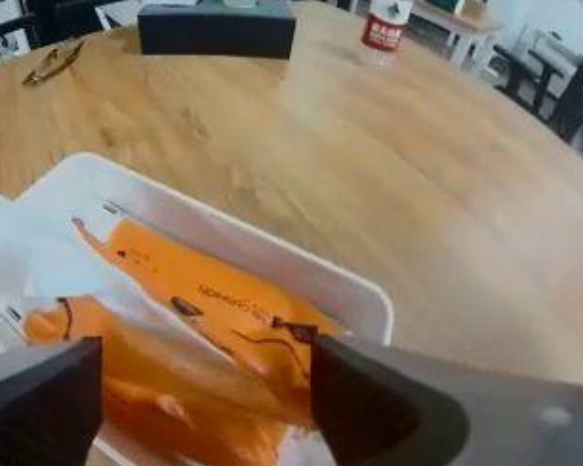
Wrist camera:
* **more distant: the spot at pixel (328,42) or the spot at pixel (149,35):** The spot at pixel (328,42)
* **estimated 3D distance, the spot at pixel (355,269) to the spot at pixel (149,35):** 431 mm
* **less depth (the spot at pixel (351,128) vs the spot at pixel (378,229)):** The spot at pixel (378,229)
* **the spot at pixel (23,139) camera range:** 219 mm
* **the spot at pixel (2,189) range from camera:** 182 mm
* **depth at the spot at pixel (355,269):** 229 mm
* **d(the spot at pixel (2,189), the spot at pixel (378,229)):** 353 mm
